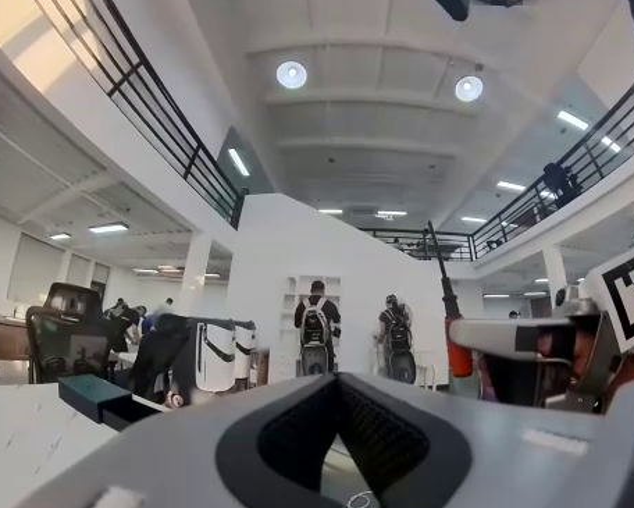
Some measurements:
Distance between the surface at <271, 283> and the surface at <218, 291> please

3.39 m.

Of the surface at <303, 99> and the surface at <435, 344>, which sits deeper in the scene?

The surface at <303, 99>.

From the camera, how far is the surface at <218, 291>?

6.08 m.

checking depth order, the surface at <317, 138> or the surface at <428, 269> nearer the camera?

The surface at <428, 269>.

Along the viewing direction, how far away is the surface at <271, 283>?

3.57 m.

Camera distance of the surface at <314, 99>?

4.47 m.

